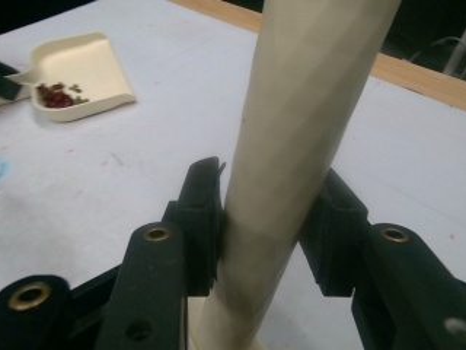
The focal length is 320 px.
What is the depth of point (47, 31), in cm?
50.2
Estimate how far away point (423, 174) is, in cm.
27.9
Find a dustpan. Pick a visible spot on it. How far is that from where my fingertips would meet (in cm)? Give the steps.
Where the fingertips would meet: pixel (257, 199), depth ≈ 11.2 cm
Dustpan: pixel (73, 61), depth ≈ 43.3 cm
Ahead = object depth - fingertip depth = 43.3 - 11.2 = 32.1 cm
Right of the fingertips ≈ -22.7 cm
Down from the fingertips ≈ -16.5 cm
Total distance = √(ahead² + right² + down²) = √(32.1² + (-22.7)² + (-16.5)²) = 42.6 cm
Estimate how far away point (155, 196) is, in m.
0.274
